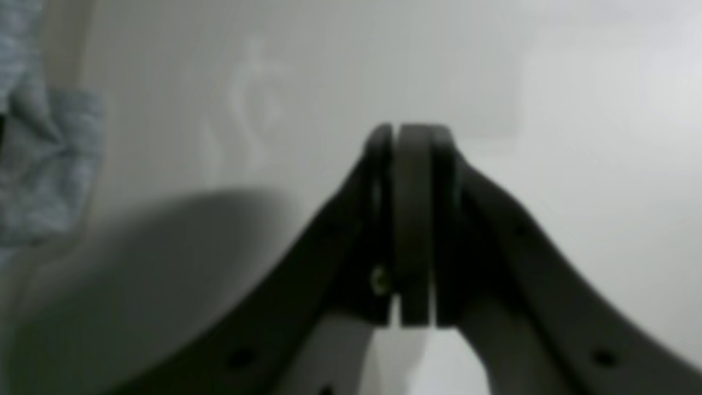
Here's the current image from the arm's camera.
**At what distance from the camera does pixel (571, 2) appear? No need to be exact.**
Around 0.15 metres.

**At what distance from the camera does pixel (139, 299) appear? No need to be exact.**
Around 0.17 metres.

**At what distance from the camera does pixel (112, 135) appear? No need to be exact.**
Around 0.17 metres.

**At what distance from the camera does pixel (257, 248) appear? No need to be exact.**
Around 0.17 metres.

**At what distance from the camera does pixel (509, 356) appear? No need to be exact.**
Around 0.07 metres.

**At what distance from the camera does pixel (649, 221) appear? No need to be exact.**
Around 0.15 metres.

